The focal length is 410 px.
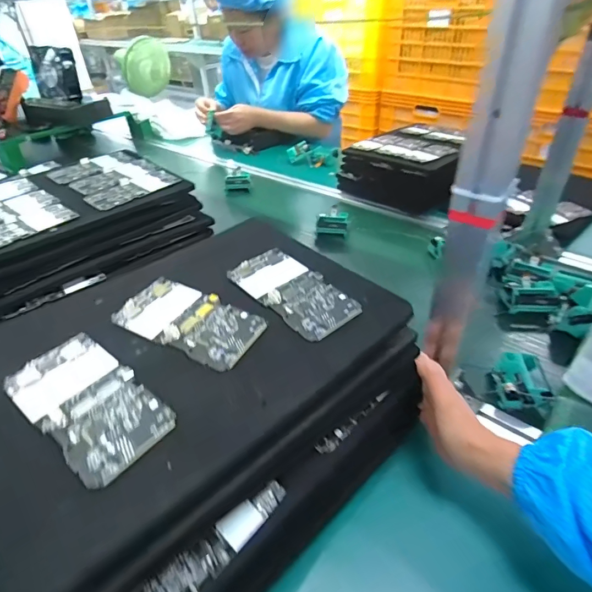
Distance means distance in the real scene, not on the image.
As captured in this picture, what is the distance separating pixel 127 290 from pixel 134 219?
234 mm

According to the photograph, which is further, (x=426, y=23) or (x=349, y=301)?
(x=426, y=23)

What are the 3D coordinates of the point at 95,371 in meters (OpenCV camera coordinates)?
(-0.156, 0.059, 0.317)

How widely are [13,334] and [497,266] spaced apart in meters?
0.72

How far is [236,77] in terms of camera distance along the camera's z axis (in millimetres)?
1410

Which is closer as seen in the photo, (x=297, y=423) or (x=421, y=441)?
(x=297, y=423)

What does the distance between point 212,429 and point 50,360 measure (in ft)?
0.50

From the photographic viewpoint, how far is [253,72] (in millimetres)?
1369

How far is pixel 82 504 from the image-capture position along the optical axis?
243 mm

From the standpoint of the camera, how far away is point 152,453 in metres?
0.27

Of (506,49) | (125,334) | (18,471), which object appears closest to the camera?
(18,471)

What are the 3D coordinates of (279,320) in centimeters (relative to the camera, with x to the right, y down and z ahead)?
(-1.5, 2.2, 35.9)

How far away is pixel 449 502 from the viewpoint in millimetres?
420

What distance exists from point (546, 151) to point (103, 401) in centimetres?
78.9

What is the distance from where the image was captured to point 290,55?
4.176ft

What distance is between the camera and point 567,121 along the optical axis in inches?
26.23

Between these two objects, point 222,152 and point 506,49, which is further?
point 222,152

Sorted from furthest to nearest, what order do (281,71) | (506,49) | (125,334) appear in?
(281,71)
(125,334)
(506,49)

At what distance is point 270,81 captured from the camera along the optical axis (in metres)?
1.34

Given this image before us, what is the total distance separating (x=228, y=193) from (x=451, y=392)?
0.87 m

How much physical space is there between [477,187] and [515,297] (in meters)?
0.37

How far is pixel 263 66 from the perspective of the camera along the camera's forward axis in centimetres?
134.1

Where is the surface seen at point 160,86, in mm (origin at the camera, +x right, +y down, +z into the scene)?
(-559, -866, 1677)
